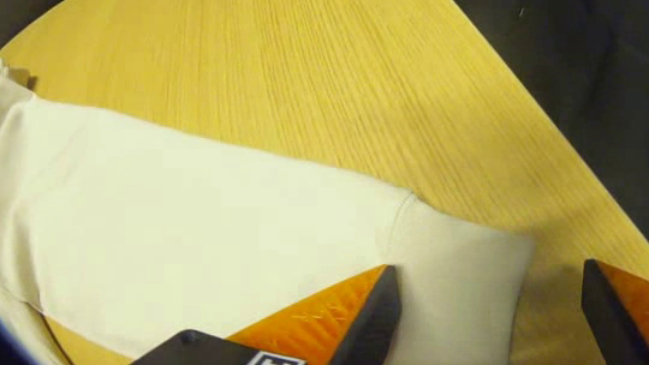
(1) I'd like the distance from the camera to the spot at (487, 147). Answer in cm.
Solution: 18.4
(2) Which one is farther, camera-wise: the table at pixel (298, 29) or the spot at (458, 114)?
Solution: table at pixel (298, 29)
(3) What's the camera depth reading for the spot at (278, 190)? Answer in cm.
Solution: 19.6
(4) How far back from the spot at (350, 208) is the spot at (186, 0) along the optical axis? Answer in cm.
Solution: 14.0
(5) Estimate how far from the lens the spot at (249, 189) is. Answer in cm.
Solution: 20.1
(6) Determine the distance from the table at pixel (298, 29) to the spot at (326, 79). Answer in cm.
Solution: 6.3
